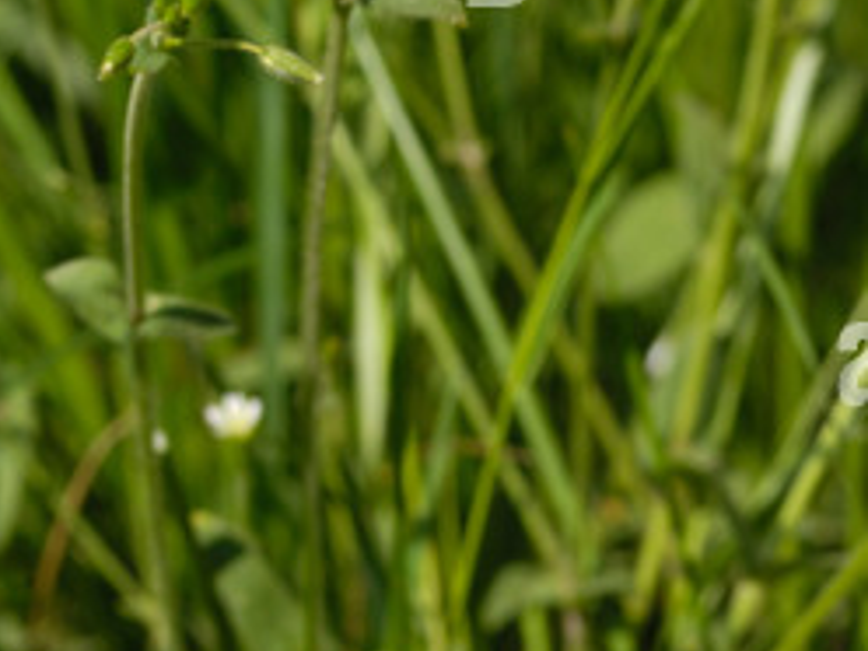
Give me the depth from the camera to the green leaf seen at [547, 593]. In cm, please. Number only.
35.7

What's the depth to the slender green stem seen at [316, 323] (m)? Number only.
0.322

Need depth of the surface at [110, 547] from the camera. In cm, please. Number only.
38.0

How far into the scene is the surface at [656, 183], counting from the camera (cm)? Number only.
41.0

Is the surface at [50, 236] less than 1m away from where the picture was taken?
yes

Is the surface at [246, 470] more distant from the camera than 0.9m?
no

